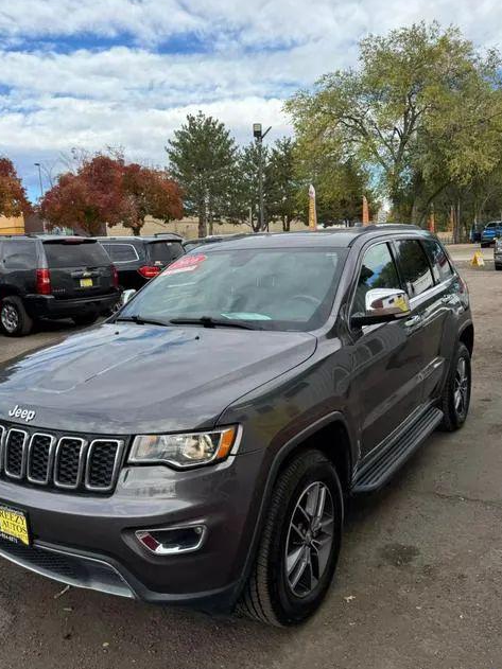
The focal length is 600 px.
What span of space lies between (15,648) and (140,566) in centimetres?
88

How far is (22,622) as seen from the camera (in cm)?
273

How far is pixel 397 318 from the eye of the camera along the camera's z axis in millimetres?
3618

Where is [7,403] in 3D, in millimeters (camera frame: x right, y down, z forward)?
(-1033, 293, 2528)

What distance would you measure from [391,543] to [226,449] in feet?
5.31

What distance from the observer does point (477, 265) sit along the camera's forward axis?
23.4 m

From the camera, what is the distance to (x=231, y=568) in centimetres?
226

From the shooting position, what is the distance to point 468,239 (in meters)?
61.5

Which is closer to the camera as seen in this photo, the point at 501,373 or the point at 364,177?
the point at 501,373

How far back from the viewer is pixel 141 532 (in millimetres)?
2173

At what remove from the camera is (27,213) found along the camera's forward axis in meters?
37.3

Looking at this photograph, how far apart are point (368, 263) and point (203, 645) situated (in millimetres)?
2339

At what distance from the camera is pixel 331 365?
116 inches

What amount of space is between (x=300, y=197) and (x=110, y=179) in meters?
12.1

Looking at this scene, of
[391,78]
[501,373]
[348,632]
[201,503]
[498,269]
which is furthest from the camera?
[391,78]

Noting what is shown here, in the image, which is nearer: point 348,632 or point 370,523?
point 348,632

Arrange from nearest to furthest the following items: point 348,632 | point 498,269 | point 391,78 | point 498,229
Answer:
point 348,632
point 498,269
point 391,78
point 498,229

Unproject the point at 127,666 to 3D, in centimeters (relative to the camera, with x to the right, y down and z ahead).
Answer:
(-51, 137, 245)

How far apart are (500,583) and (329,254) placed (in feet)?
6.51

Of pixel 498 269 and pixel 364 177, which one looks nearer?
pixel 498 269

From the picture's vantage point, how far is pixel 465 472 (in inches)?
171

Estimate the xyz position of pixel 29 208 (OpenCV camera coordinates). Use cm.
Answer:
(-1229, -699, 3318)

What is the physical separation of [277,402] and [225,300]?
1.27 meters
